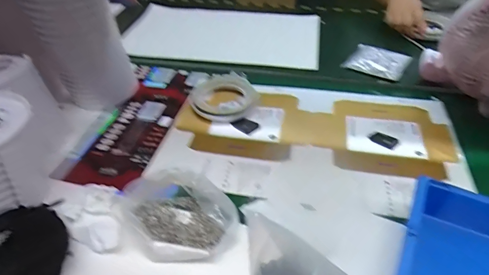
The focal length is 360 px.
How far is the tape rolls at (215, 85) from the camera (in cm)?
71.6
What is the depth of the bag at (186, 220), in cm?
47.4
